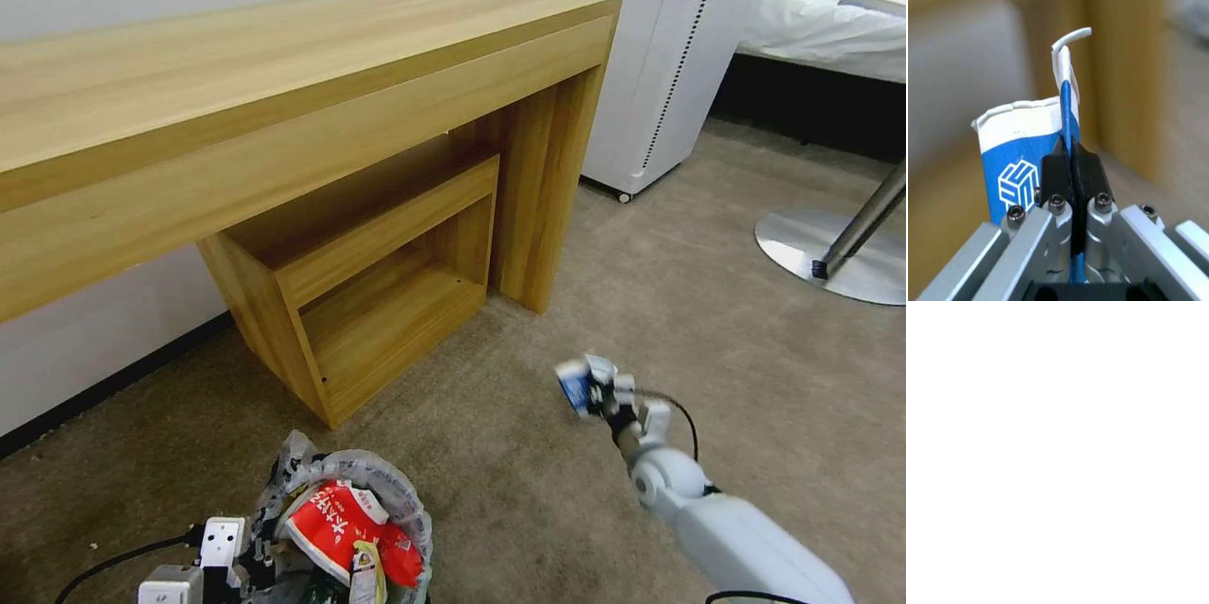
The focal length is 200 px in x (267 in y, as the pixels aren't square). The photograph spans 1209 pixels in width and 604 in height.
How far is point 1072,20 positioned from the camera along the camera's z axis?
0.457 m

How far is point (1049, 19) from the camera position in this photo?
43.7cm

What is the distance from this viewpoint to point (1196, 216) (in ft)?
1.530

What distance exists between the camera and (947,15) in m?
0.340

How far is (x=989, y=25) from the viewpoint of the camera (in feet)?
1.269

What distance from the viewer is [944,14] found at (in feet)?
1.102

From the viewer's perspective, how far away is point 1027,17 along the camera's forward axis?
41.4 centimetres
